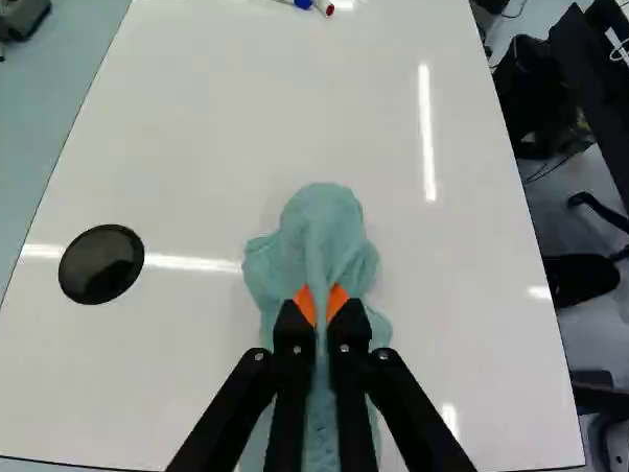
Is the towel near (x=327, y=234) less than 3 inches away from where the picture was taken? No
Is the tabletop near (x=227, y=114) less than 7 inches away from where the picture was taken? No
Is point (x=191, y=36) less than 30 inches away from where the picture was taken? Yes
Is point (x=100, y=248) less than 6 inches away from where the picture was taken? No
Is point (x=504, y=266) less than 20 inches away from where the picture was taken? Yes
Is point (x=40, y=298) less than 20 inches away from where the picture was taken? Yes
